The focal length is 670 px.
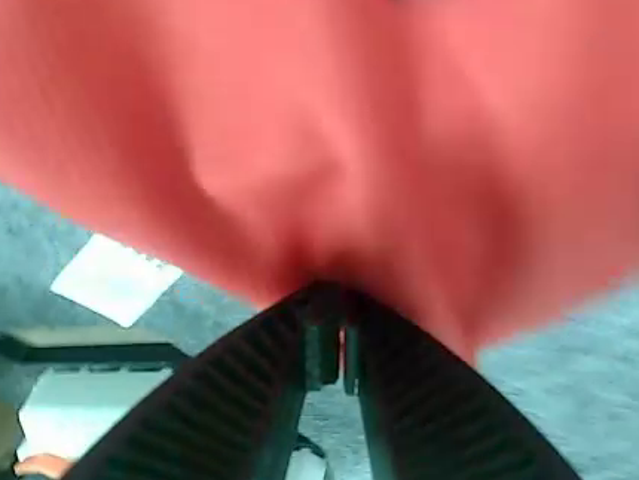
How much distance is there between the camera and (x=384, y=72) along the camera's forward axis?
0.386ft

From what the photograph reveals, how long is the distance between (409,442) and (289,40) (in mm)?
69

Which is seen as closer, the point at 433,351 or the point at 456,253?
the point at 433,351

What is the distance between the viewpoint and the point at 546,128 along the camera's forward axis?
118mm

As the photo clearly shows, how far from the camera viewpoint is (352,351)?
123 millimetres

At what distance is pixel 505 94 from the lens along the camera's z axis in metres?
0.116

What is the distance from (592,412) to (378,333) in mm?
91

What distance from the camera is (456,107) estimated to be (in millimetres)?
119

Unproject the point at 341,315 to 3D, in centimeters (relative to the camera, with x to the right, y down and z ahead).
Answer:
(0.4, 1.4, 12.5)

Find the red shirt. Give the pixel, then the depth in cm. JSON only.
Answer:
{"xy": [342, 61], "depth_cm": 11.7}

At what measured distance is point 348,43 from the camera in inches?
4.52

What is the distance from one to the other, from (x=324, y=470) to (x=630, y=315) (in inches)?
4.91

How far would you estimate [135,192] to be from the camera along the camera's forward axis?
0.139 metres

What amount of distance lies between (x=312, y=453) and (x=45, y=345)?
92mm

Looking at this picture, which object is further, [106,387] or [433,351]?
[106,387]

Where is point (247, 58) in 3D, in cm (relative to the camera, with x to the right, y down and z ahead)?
(-1.3, -3.2, 11.8)

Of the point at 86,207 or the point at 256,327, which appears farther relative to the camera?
the point at 86,207

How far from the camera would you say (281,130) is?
0.126 meters
